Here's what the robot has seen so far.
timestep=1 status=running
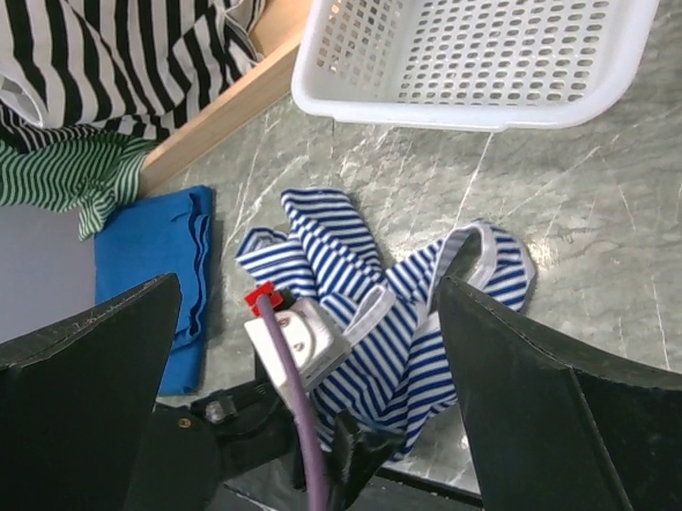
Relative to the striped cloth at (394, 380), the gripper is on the left.
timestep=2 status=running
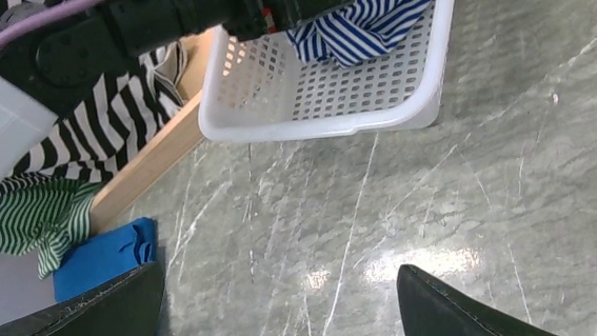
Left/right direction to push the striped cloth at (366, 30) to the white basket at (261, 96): left.
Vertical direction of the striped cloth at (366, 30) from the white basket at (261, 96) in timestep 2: up
